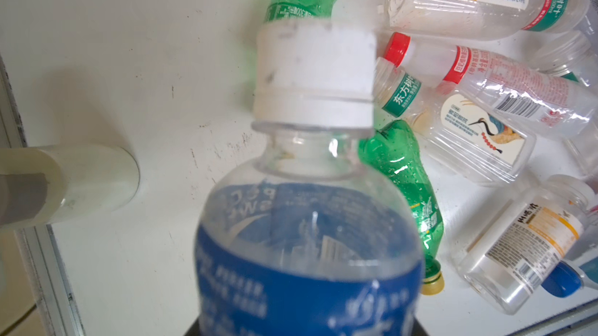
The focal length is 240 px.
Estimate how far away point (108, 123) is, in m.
0.243
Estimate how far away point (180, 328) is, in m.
0.252
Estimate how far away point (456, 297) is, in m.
0.285
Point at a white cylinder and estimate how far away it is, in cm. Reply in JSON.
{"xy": [73, 183], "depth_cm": 17.5}
